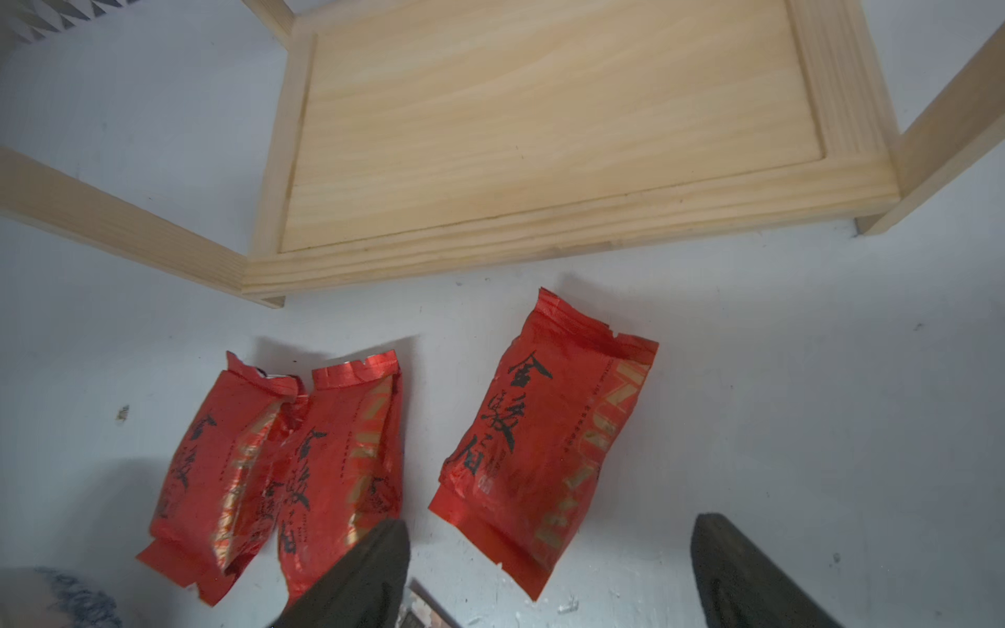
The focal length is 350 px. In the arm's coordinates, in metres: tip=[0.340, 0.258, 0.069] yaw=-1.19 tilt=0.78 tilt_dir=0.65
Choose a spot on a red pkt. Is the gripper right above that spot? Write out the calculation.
Red pkt: pixel (521, 469)
Going straight down, the gripper lands at: (545, 508)
Gap right in the image ≈ -0.009 m
Gap up in the image ≈ 0.011 m
Image right, in the arm's axes = (cos(yaw), sin(yaw)) = (cos(-1.19), sin(-1.19)) = (0.372, -0.928)
Image up, in the arm's axes = (-sin(yaw), cos(yaw)) = (0.928, 0.372)
Move = gap right × image right + gap up × image up = -0.009 × (0.372, -0.928) + 0.011 × (0.928, 0.372) = (0.007, 0.012) m
New position = tip + move = (0.340, 0.258) + (0.007, 0.012) = (0.347, 0.270) m
Length of the move = √(0.007² + 0.012²) = 0.014 m
Lined up (within 0.02 m)? 0.014 < 0.02, so yes
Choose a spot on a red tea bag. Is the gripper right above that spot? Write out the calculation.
Red tea bag: pixel (343, 480)
Going straight down, the gripper lands at: (545, 508)
Gap right in the image ≈ -0.084 m
Gap up in the image ≈ 0.005 m
Image right, in the arm's axes = (cos(yaw), sin(yaw)) = (cos(-1.19), sin(-1.19)) = (0.372, -0.928)
Image up, in the arm's axes = (-sin(yaw), cos(yaw)) = (0.928, 0.372)
Move = gap right × image right + gap up × image up = -0.084 × (0.372, -0.928) + 0.005 × (0.928, 0.372) = (-0.027, 0.080) m
New position = tip + move = (0.340, 0.258) + (-0.027, 0.080) = (0.313, 0.338) m
Length of the move = √((-0.027)² + 0.080²) = 0.084 m
Lined up (within 0.02 m)? 0.084 ≥ 0.02, so no
